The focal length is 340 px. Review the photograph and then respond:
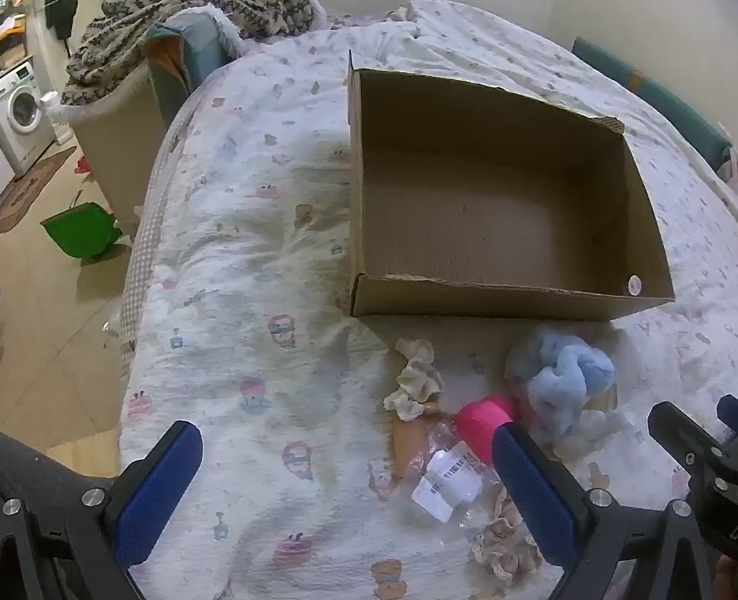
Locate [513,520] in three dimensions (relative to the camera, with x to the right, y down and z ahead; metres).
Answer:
(0.096, 0.139, 0.173)

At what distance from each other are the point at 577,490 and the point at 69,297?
129.3 centimetres

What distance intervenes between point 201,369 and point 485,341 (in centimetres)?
22.1

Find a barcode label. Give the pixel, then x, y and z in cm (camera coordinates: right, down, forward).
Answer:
[448, 478], at (5.1, 10.9, 18.7)

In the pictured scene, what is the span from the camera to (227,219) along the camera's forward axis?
1.002ft

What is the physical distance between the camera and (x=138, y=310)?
29.2 centimetres

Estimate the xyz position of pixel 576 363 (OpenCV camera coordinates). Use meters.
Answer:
(0.130, 0.037, 0.184)

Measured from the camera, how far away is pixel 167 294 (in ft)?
0.885

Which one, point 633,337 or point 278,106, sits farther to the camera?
point 278,106

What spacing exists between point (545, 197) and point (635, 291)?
144 millimetres

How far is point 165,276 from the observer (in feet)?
0.928

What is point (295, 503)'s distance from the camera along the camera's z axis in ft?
0.577

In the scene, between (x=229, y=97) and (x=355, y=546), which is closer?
(x=355, y=546)

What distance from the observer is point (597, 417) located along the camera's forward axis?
194 millimetres

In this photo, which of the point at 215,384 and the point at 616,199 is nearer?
the point at 215,384

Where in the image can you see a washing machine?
(20, 107)

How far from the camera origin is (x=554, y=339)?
220 millimetres

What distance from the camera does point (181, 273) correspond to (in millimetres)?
280

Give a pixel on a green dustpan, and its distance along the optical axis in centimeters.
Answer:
(81,229), 77.7 centimeters

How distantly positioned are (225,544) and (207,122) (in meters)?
0.448
